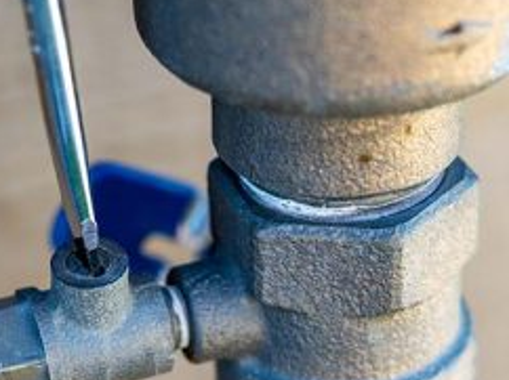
**Range to the hex nut at (3,360)?**
about 29.4 cm

**Range to the blue plastic handle at (141,213)?**
about 33.4 cm

**Range to the point at (129,204)?**
about 33.4 cm

**Range to the point at (383,198)?**
about 29.3 cm

**Range to the point at (139,246)?**
about 33.5 cm

**Range to the point at (289,213)?**
about 29.6 cm

